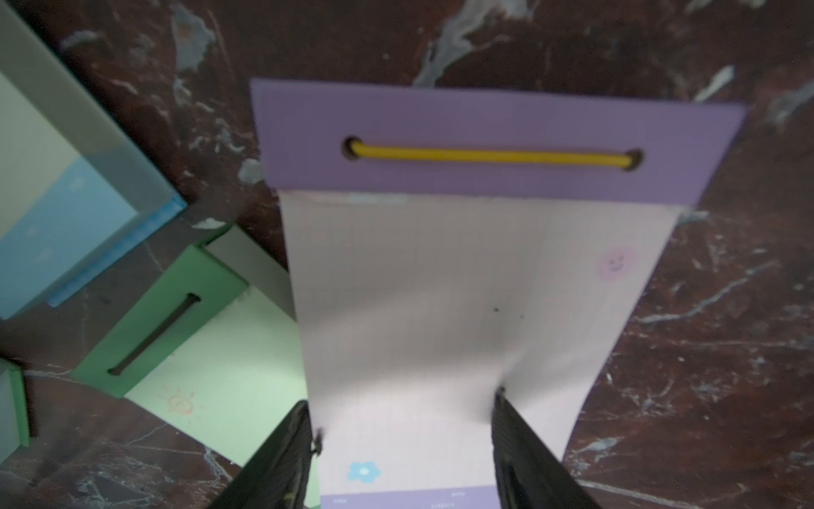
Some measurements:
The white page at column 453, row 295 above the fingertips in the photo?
yes
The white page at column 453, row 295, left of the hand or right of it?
right
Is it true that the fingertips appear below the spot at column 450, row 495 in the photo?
no
